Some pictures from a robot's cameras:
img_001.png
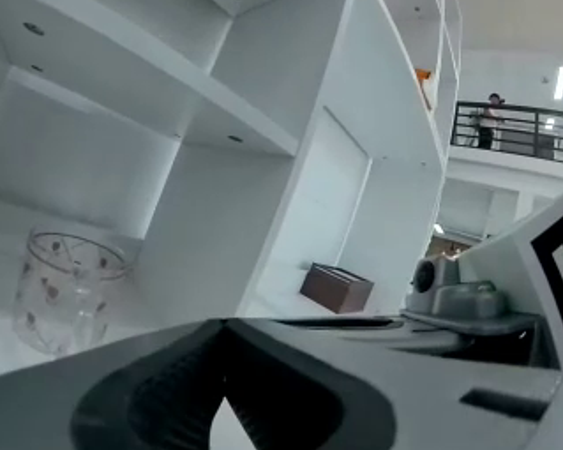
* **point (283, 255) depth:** 71.6 cm
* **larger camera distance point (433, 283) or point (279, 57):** point (279, 57)
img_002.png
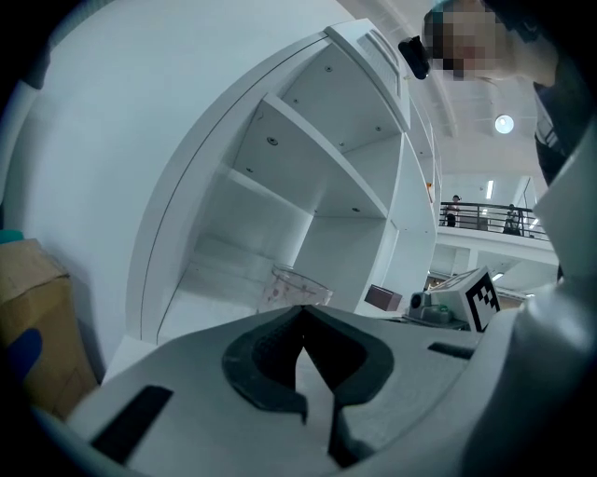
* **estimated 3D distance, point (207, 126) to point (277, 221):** 31.5 cm
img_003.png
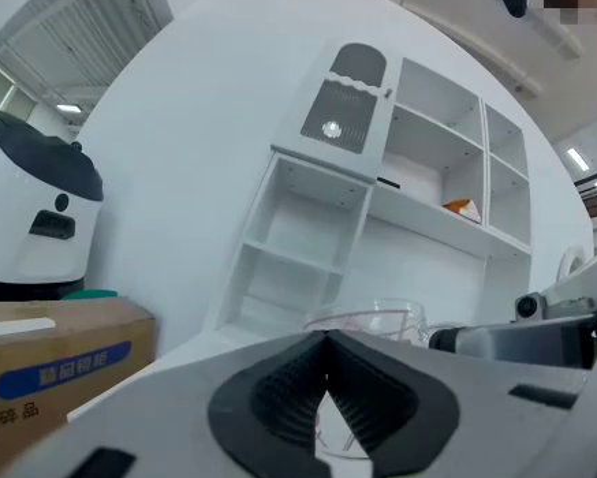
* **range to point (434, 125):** 57.1 cm
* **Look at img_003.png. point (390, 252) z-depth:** 75.6 cm
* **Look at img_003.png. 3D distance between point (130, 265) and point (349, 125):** 96.7 cm
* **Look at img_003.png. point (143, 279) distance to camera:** 72.6 cm
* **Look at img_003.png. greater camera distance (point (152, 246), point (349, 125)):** point (152, 246)
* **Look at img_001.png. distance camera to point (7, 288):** 18.9 cm
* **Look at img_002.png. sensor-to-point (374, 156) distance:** 30.7 cm
